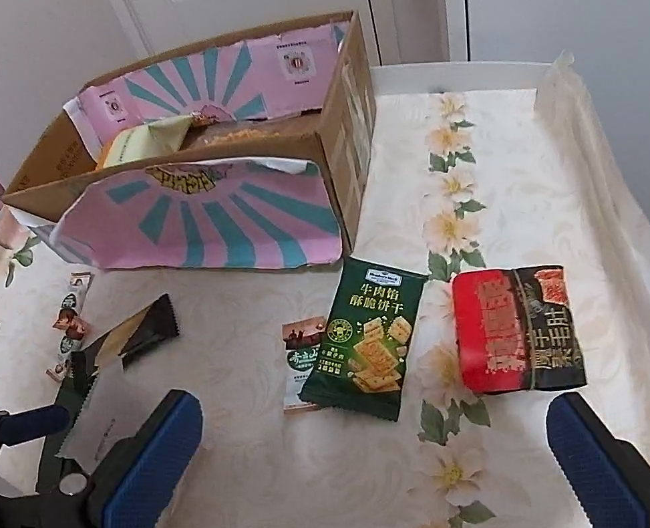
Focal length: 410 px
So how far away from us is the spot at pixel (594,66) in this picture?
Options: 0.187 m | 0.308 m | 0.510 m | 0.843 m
0.308 m
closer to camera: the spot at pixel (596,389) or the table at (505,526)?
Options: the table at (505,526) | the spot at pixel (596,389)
the table at (505,526)
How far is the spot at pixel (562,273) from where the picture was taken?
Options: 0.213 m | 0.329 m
0.213 m
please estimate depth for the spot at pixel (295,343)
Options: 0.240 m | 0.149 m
0.240 m
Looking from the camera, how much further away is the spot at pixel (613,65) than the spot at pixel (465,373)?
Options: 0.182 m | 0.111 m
0.111 m
